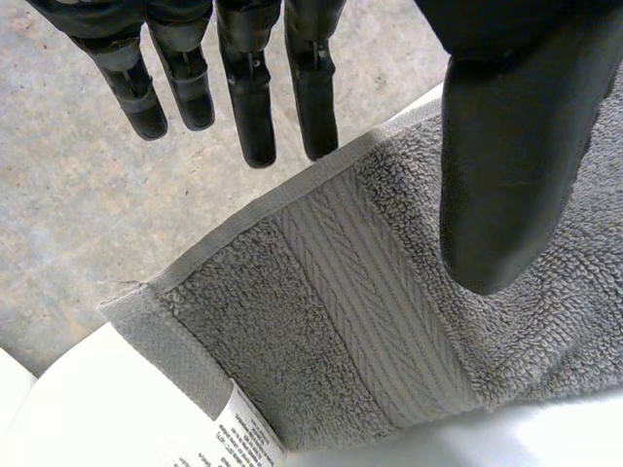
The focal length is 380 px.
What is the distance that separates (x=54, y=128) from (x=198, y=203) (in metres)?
0.231

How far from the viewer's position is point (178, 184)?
24.94 inches

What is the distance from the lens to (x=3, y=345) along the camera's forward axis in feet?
1.900

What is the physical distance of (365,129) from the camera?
745 millimetres

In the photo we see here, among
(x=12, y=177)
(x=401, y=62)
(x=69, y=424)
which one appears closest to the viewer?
(x=69, y=424)

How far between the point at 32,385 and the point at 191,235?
12.61 inches

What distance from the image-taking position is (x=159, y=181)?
24.48 inches

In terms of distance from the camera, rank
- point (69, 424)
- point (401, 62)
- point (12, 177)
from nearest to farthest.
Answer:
point (69, 424), point (12, 177), point (401, 62)

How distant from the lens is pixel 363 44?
71.1 cm

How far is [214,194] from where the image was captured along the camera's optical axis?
25.95 inches

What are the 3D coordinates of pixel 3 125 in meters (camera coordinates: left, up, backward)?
(0.434, 0.157, -0.533)

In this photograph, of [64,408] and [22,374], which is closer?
[64,408]

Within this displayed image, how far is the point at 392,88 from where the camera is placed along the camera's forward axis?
2.459ft

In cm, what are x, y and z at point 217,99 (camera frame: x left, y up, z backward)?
(15.8, 22.8, -63.3)

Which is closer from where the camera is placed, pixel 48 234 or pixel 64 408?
pixel 64 408

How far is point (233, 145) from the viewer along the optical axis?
0.656 m

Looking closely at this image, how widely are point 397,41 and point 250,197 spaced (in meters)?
0.417

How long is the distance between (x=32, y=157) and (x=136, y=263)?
21.3cm

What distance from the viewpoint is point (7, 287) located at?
569 millimetres

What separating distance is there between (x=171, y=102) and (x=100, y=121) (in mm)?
109

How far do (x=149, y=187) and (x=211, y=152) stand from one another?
0.116 meters

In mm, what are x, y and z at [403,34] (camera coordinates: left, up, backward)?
(-177, 394, -738)

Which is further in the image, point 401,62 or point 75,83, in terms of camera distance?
point 401,62
